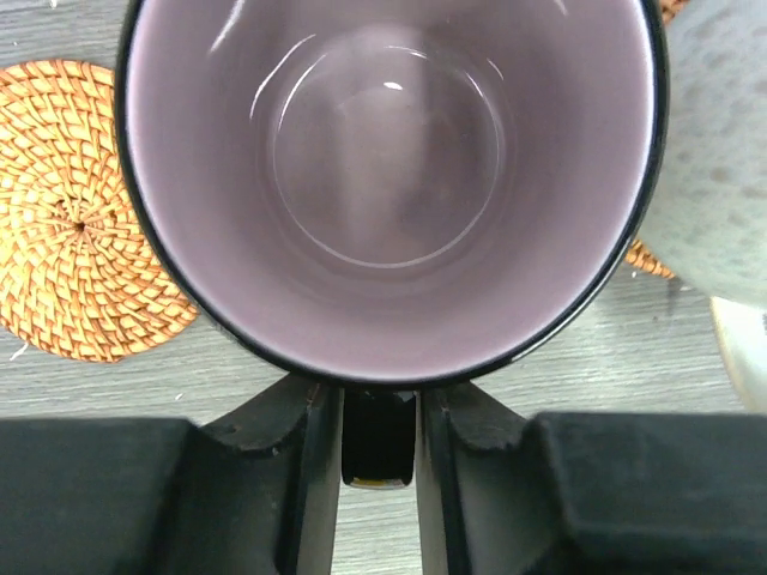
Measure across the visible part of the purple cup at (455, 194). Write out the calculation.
Actual span ≈ 8.5 cm
Opposite edges: (131, 194), (650, 194)
Span in the image = 650 - 131 = 519 px
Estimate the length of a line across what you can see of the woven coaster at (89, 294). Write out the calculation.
Actual span ≈ 10.6 cm
Opposite edges: (98, 67), (98, 361)
Span in the image = 361 - 67 = 294 px
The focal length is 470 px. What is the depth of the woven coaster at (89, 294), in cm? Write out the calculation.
Distance = focal length * actual span / span in the image = 470 * 10.6 / 294 = 16.9 cm
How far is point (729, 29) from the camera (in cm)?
9.7
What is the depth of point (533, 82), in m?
0.101
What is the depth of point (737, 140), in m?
0.093
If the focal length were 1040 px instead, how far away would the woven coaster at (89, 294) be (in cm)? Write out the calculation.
Distance = focal length * actual span / span in the image = 1040 * 10.6 / 294 = 37.5 cm
